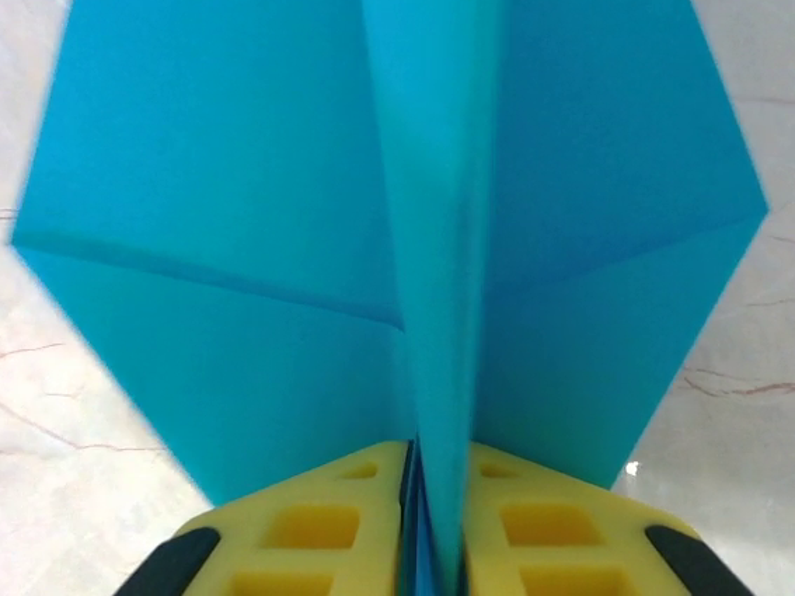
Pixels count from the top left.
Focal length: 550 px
Horizontal and vertical move so the jaws point at the paper plane seen at (414,204)?
Options: left: 0.00 m; down: 0.04 m | left: 0.00 m; up: 0.04 m
left: 0.00 m; up: 0.04 m
